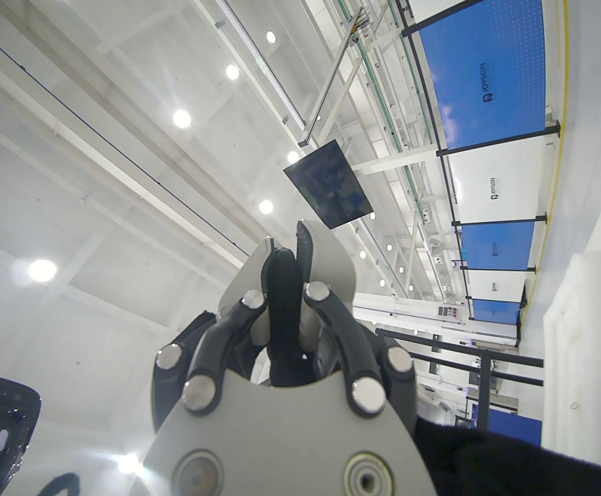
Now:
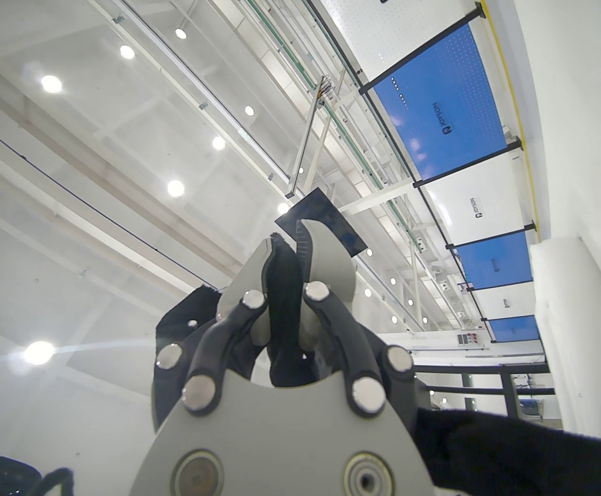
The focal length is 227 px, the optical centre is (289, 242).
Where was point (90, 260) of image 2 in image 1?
[92, 186]
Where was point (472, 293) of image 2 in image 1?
[464, 271]
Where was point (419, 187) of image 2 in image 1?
[442, 156]
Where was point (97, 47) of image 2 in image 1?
out of view
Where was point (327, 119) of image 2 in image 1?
[358, 61]
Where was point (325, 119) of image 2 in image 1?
[355, 60]
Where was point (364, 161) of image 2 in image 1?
[388, 117]
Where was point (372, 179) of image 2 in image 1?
[392, 138]
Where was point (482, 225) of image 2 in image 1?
[494, 208]
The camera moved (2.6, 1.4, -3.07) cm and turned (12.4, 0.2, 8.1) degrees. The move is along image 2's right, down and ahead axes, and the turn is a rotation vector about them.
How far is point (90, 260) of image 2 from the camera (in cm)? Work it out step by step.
Same point in image 1: (92, 186)
Lens distortion: small
With the camera's turn undone = (92, 186) rotated by (-12.4, -0.2, -8.1) degrees = (91, 264)
Shift in y = 264 - 260 = 4 px, too small to triangulate
Estimated depth ≈ 269.0 cm
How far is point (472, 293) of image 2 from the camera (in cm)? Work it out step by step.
Same point in image 1: (464, 271)
Lens distortion: too large to triangulate
Estimated depth ≈ 399.5 cm
